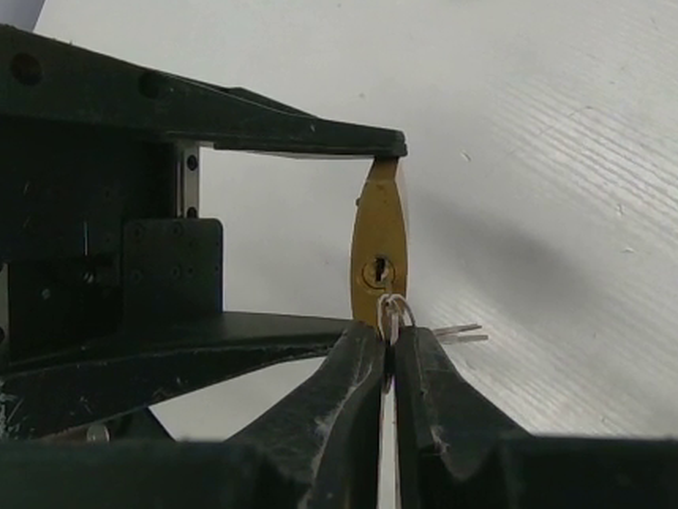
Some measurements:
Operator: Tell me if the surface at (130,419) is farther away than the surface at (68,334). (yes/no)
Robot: Yes.
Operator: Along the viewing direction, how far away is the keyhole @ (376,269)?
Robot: 180 millimetres.
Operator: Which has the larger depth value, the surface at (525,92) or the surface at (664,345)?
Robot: The surface at (525,92).
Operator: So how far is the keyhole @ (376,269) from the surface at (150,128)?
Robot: 77 millimetres.
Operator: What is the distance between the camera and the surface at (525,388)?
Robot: 333 millimetres.
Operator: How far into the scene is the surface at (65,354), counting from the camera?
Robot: 192 millimetres.
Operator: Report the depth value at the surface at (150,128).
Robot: 186 millimetres.
